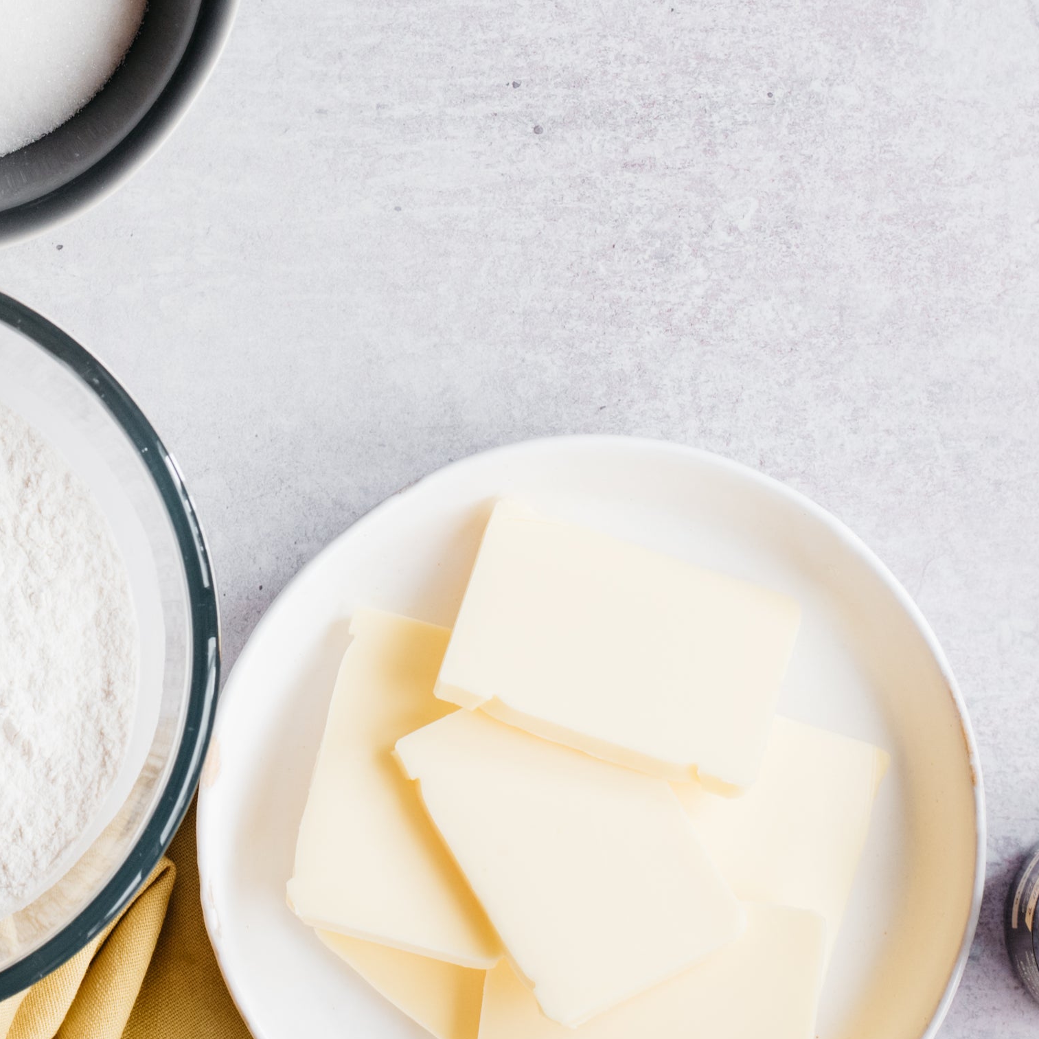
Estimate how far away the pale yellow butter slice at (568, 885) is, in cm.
67.4
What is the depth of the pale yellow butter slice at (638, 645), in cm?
67.8
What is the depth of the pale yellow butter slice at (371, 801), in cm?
67.8
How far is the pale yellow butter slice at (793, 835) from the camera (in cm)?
69.0
